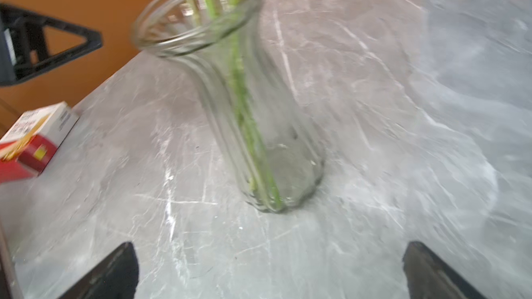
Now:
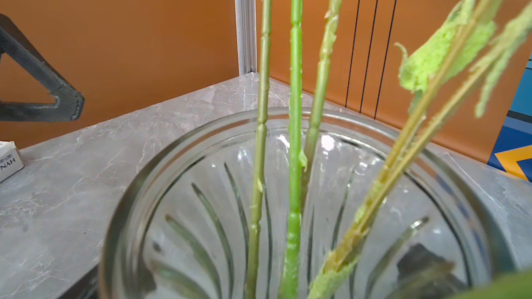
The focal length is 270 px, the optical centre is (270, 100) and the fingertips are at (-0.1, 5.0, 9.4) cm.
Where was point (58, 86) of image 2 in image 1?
[82, 30]
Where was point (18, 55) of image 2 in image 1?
[51, 23]
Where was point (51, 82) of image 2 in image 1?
[77, 30]
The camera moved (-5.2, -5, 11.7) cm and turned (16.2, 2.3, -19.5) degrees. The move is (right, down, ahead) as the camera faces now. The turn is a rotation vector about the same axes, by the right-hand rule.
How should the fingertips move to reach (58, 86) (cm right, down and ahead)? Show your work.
In image 1: (82, 30)
Lens distortion: small, but non-square pixels can throw off triangulation
Depth by eye ≈ 16.5 cm
Right of the camera = (x − centre x) × depth ÷ focal length = (58 − 270) × 16.5 ÷ 270 = -13.0 cm
Down from the camera = (y − centre y) × depth ÷ focal length = (86 − 100) × 16.5 ÷ 270 = -0.9 cm
Offset = (right, down, depth) − fingertips = (-13.0, -0.9, 16.5) − (-0.1, 5.0, 9.4) = (-12.9, -5.9, 7.1) cm
If I closed now, would that point be between the fingertips? no
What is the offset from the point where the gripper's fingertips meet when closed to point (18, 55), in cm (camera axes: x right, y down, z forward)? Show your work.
In image 1: (51, 23)
Lens distortion: small
Without the rotation = (51, 23) rotated by (-16.2, -2.3, 19.5) degrees = (74, 32)
Parallax in x = 74 − 18 = 56 px
Pixels from centre = 74 − 270 = -196 px
Depth = (focal length × move right − pixels from centre × move ahead) ÷ parallax = (270 × (-5.2) − (-196) × 11.7) ÷ 56 = (-1404 − (-2293.2)) ÷ 56 = 889.2 ÷ 56 = 15.9 cm
Right of the camera ≈ -14.8 cm
Down from the camera ≈ -2.5 cm
Offset = (right, down, depth) − fingertips = (-14.8, -2.5, 15.9) − (-0.1, 5.0, 9.4) = (-14.7, -7.5, 6.5) cm
If I closed now, would that point be between the fingertips? no
